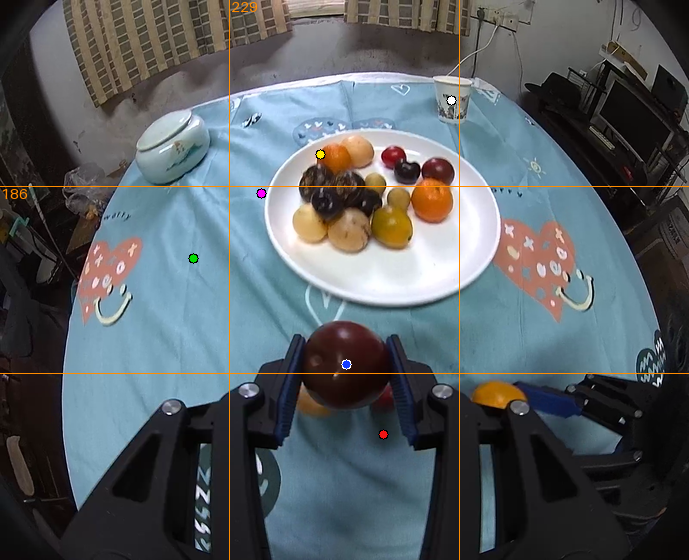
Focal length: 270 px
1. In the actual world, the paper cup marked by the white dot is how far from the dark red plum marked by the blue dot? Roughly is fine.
45 centimeters.
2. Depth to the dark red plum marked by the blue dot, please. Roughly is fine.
10 centimeters.
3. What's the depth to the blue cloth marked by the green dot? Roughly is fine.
27 centimeters.
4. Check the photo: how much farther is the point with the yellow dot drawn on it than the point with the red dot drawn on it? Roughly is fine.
10 centimeters.
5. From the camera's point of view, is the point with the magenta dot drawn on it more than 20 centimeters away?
Yes.
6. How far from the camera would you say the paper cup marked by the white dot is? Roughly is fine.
35 centimeters.
